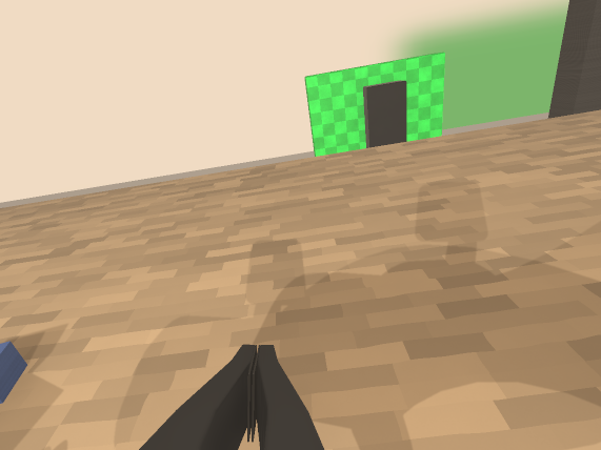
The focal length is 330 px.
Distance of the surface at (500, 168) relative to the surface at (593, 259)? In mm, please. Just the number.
203
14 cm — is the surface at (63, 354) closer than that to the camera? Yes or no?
No.
